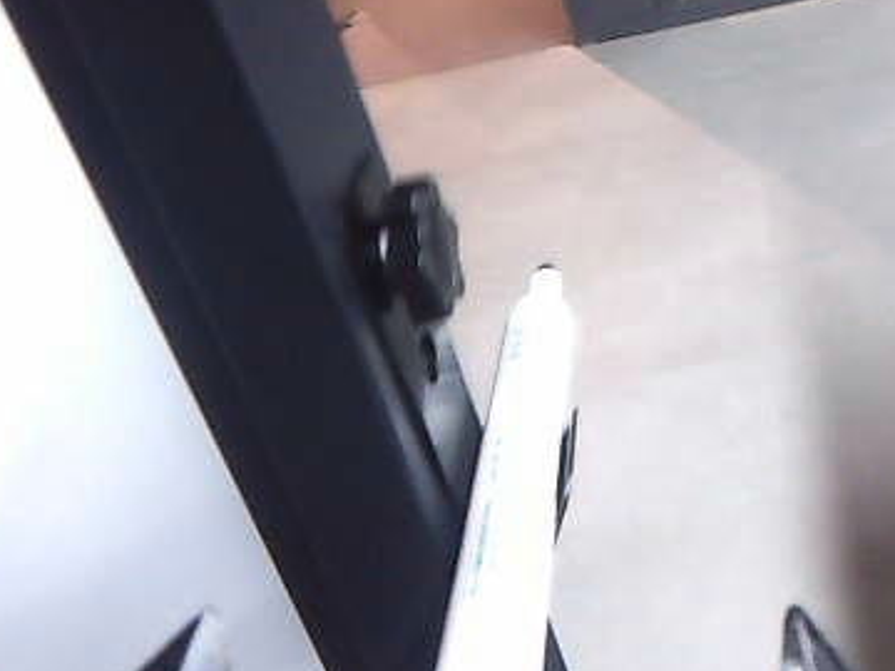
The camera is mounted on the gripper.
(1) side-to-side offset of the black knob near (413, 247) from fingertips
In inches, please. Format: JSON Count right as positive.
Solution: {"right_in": -1.0}
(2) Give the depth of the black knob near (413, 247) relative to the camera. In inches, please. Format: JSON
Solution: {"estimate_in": 6.9}
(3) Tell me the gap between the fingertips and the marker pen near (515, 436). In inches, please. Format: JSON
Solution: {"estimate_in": 4.3}
